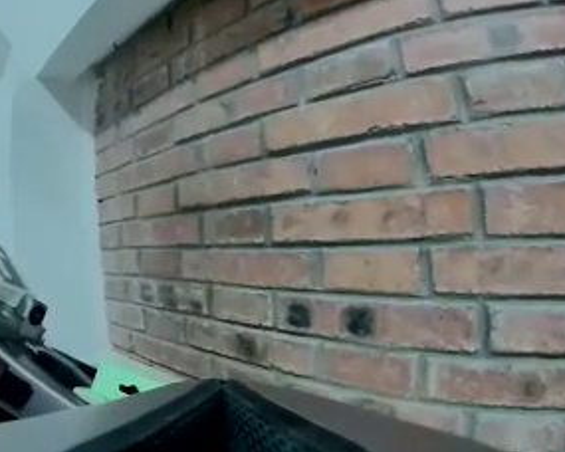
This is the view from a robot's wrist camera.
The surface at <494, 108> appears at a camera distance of 27 cm.
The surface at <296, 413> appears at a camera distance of 7 cm.
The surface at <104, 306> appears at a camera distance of 63 cm.
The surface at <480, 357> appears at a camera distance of 27 cm.
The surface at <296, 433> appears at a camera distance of 6 cm.
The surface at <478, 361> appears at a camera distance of 28 cm.
